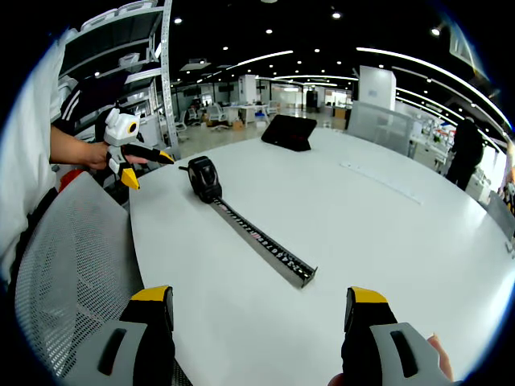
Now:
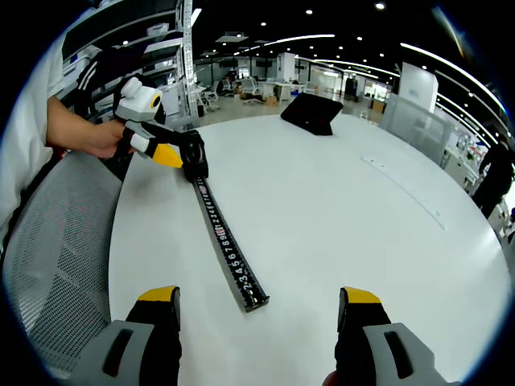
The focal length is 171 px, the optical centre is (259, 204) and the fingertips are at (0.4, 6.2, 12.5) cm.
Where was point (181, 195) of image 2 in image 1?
[201, 214]
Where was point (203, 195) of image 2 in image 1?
[226, 212]
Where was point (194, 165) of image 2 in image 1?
[210, 187]
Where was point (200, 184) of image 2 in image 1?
[219, 203]
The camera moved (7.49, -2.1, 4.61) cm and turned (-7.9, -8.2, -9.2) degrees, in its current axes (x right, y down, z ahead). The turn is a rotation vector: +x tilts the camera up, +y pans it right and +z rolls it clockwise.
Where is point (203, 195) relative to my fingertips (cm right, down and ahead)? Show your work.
Match in image 1: (226, 212)
Lens distortion: small
Without the rotation = (226, 212) rotated by (7.9, 8.2, 9.2) degrees = (252, 185)
Shift in x = 252 - 203 = 49 px
Pixels from centre = 252 - 259 = -7 px
Depth = (focal length × move right - pixels from centre × move ahead) / shift = (171 × 7.49 - (-7) × 4.61) / 49 = (1280.79 - (-32.27)) / 49 = 1313.06 / 49 = 26.8 cm
Right of the camera ≈ -9.2 cm
Down from the camera ≈ -1.6 cm
From the fingertips = (right, down, depth) - fingertips = (-9.2, -1.6, 26.8) - (0.4, 6.2, 12.5) = (-9.6, -7.8, 14.3) cm
Would the fingertips close on that exact spot? no
